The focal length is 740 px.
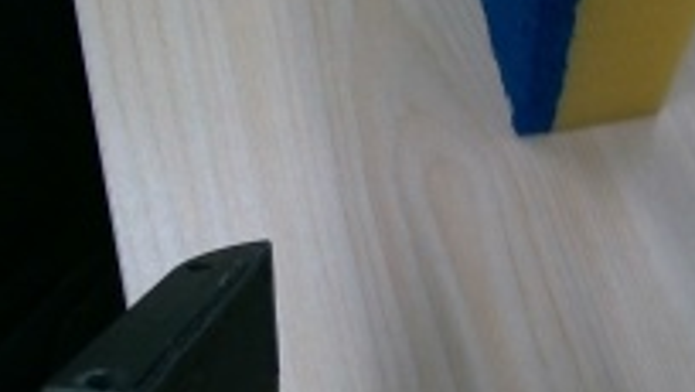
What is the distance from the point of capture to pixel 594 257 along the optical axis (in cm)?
14.9

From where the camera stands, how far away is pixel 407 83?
0.17 metres

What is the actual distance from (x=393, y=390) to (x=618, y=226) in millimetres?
58

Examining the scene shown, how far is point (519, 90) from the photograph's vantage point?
0.501ft

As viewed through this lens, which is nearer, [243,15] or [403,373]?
[403,373]

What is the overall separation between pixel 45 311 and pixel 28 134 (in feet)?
0.23

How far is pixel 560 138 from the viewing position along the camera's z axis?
16.1cm

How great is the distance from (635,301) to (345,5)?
0.10 meters

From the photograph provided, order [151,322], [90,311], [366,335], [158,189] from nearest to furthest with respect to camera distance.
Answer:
1. [151,322]
2. [366,335]
3. [158,189]
4. [90,311]

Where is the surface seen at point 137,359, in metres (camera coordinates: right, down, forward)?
(-0.019, 0.015, 0.072)

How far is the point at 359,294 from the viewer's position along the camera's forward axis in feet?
0.51

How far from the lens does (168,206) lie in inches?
6.73

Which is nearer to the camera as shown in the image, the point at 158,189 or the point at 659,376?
the point at 659,376

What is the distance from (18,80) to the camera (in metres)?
0.32

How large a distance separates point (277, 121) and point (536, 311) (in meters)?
0.07

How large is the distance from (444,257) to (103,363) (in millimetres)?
94

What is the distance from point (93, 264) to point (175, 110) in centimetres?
13.0

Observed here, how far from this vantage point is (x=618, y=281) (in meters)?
0.15

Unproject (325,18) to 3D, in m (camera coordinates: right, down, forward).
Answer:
(-0.005, -0.043, 0.184)

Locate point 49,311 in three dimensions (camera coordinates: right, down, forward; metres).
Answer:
(-0.104, 0.042, 0.282)

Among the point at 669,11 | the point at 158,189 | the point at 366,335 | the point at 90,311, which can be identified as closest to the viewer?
the point at 669,11

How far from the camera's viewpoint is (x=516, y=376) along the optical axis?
0.468 ft
